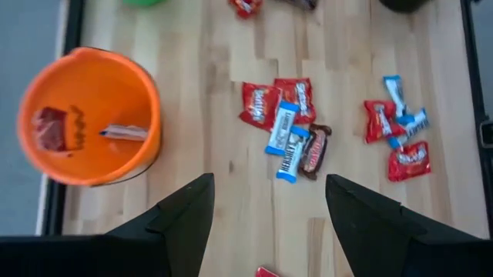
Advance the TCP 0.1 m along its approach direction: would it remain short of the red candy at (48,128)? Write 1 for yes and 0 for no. 1
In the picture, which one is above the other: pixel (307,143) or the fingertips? pixel (307,143)
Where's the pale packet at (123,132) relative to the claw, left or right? left
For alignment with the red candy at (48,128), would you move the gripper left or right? left
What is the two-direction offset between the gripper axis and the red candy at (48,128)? 275 mm to the left, then 40 mm down
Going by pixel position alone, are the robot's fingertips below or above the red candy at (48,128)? below
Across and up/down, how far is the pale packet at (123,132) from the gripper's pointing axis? 215 mm to the left, then 70 mm down
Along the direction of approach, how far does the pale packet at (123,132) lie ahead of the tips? 288 mm
